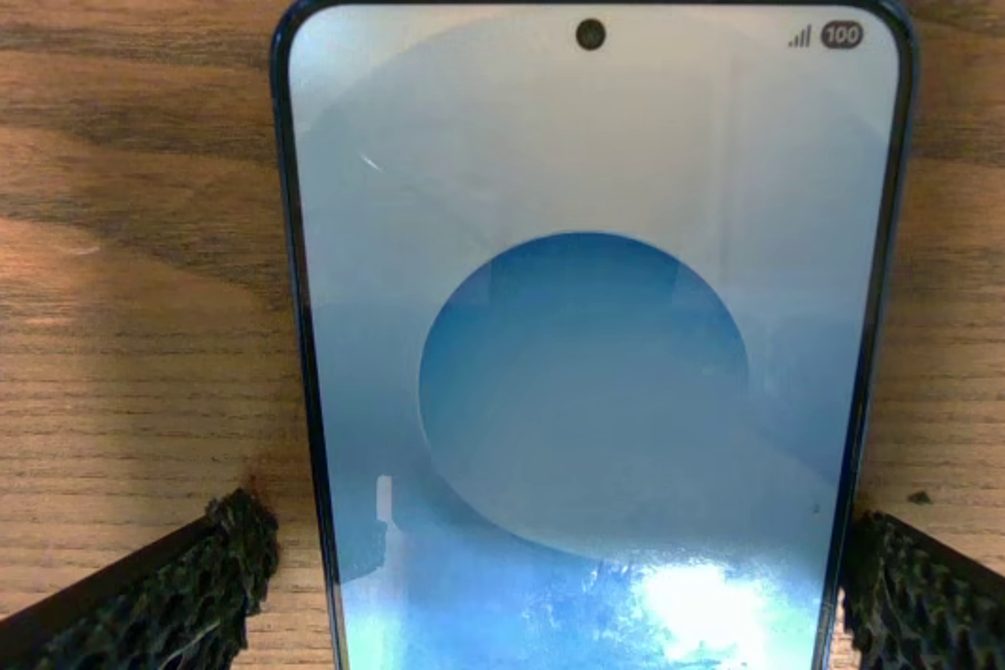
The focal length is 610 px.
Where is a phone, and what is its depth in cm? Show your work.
Pixel: (591, 170)
Endpoints: (300, 331), (876, 331)
Size in the image = 876 - 300 = 576 px
Real size ≈ 7.6 cm
Depth = focal length · real size / size in the image = 610 · 7.6 / 576 = 8.0 cm
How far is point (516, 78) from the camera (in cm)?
7.1
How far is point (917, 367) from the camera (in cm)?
8.9
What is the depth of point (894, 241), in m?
0.08
